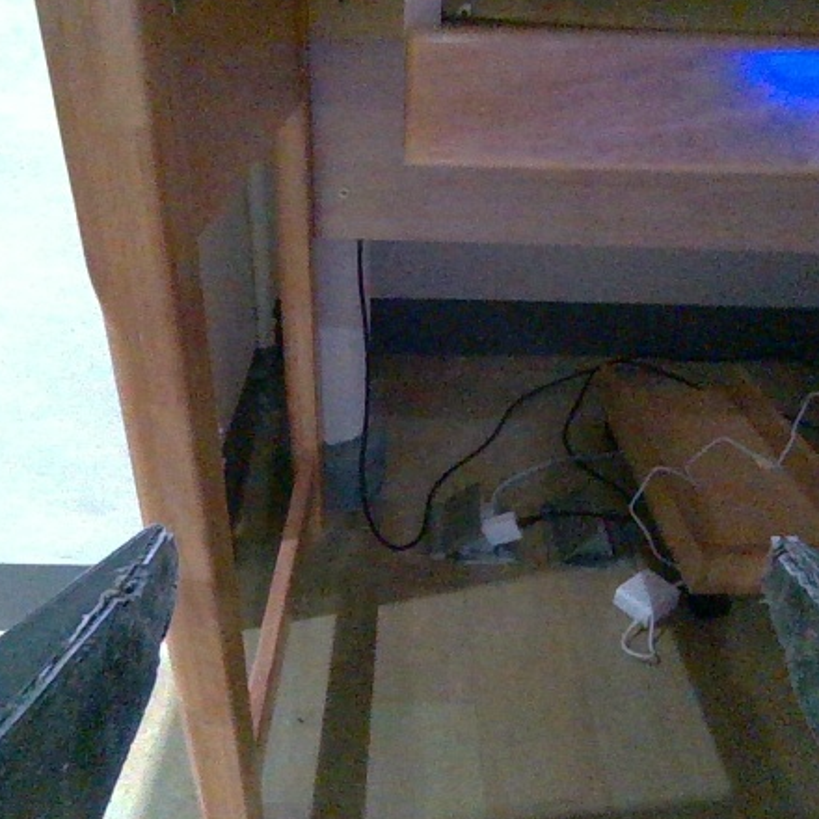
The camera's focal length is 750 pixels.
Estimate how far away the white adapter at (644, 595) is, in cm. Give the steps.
Physical span ≈ 6.4 cm
Edge pixels: (628, 581), (667, 615)
Apparent span = √((667 − 628)² + (615 − 581)²) = 52 px
Depth = focal length × physical span ÷ apparent span = 750 × 6.4 ÷ 52 = 92.3 cm
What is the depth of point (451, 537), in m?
1.102
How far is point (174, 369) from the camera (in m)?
0.346
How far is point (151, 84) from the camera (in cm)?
28.0
